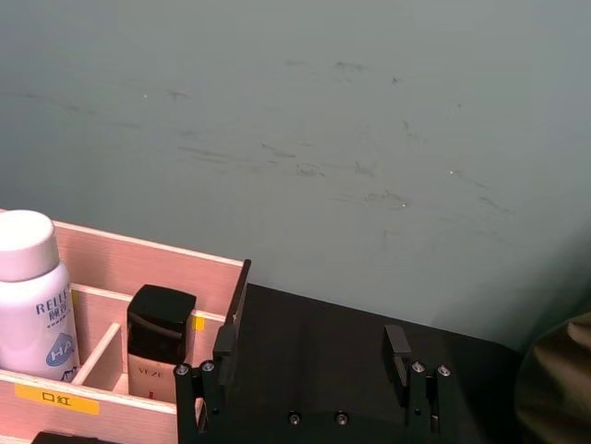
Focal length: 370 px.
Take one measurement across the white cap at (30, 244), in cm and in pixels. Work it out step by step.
Physical size: about 3.9 cm
Endpoints: (30, 211), (30, 278)
Apparent size = 278 - 211 = 67 px
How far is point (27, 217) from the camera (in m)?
0.205
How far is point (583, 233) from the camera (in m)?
0.419
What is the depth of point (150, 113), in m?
0.409
